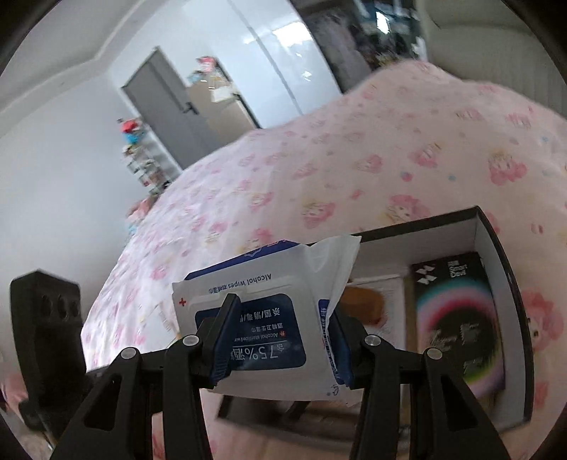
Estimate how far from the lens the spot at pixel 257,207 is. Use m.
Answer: 0.590m
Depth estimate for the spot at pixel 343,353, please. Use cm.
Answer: 7.3cm
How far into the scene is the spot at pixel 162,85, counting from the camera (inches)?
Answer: 73.8in
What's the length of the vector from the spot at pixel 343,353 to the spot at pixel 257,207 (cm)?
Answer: 54.1cm
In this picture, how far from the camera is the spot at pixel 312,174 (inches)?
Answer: 23.3in
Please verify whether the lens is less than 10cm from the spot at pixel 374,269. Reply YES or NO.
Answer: NO
